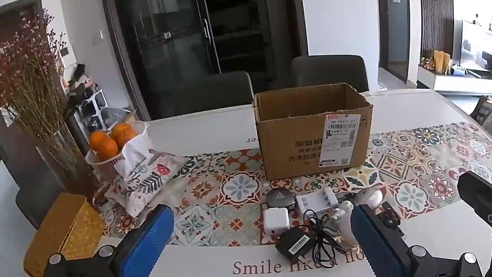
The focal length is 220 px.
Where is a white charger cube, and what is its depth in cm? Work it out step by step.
Position in the image: (275, 217)
Endpoints: (275, 207), (277, 235)
Apparent size = sqrt((277 - 275)^2 + (235 - 207)^2) = 28 px
Physical size: about 5.1 cm
Depth = focal length * physical size / apparent size = 220 * 5.1 / 28 = 40.1 cm
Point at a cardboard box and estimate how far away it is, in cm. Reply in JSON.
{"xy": [298, 146], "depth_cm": 43.2}
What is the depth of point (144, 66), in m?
1.65
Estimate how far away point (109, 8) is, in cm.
119.7
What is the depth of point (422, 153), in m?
0.46
